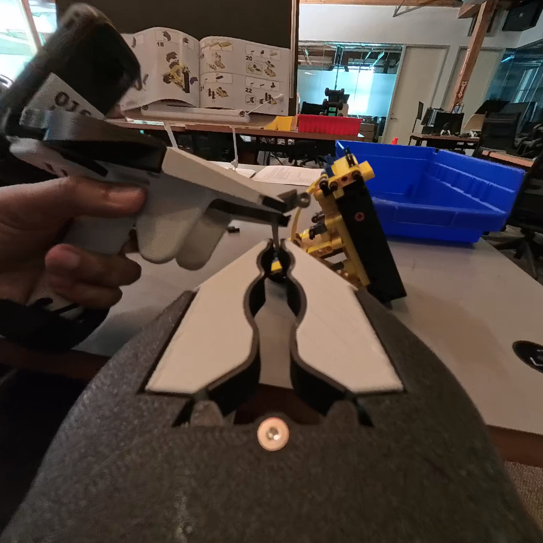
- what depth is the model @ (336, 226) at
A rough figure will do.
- 214 mm.
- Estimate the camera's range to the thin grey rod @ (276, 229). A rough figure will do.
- 158 mm.
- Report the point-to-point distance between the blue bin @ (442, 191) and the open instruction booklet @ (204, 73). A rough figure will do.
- 514 mm.
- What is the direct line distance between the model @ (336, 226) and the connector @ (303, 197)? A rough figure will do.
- 72 mm.
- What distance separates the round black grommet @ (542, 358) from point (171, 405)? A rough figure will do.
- 263 mm.
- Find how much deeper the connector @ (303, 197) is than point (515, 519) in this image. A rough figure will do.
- 108 mm.
